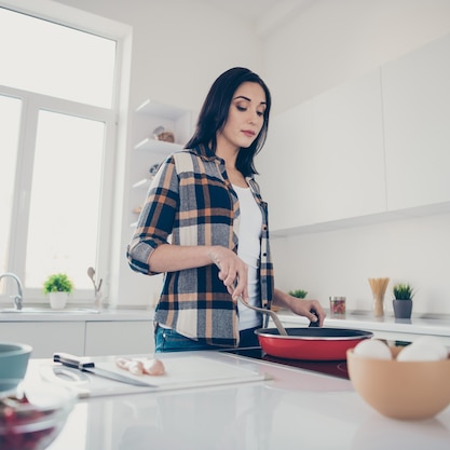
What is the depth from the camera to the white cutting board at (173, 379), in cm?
68.7
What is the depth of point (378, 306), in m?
2.60
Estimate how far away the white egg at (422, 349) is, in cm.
49.1
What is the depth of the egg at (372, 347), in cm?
53.0
